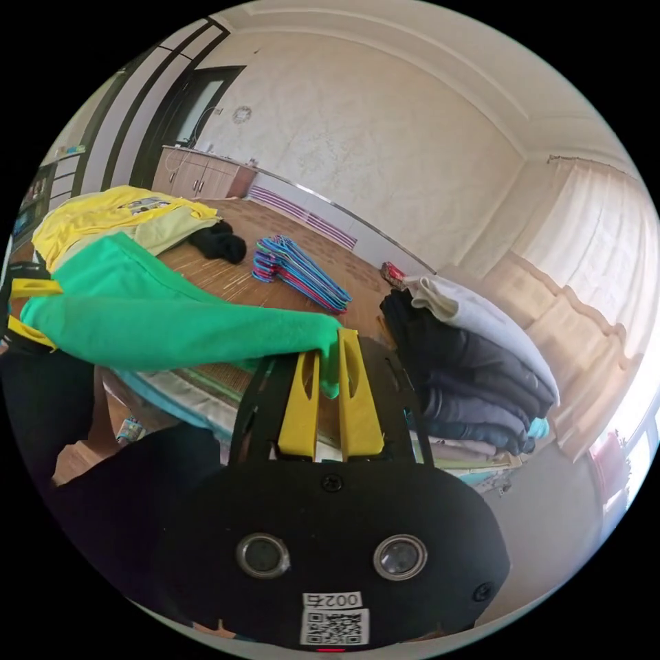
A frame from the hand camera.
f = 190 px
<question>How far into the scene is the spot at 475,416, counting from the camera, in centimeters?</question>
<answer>It's about 20.8 cm away.</answer>
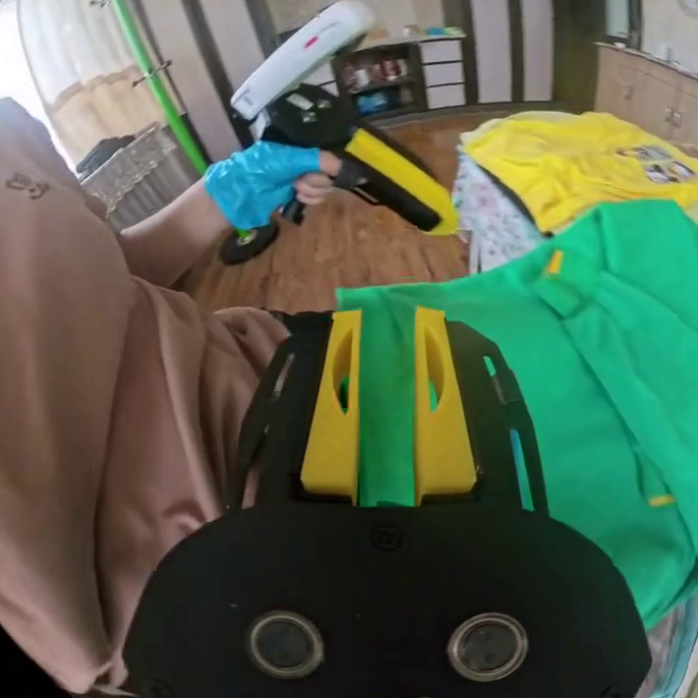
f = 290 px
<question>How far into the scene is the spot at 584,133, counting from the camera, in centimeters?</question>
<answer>It's about 45.8 cm away.</answer>
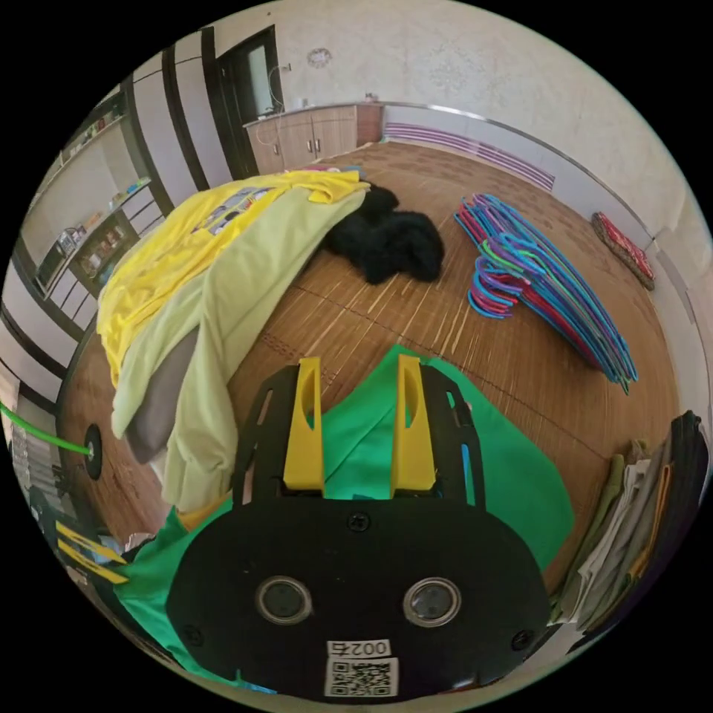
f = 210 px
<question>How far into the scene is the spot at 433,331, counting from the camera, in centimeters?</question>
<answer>It's about 28.5 cm away.</answer>
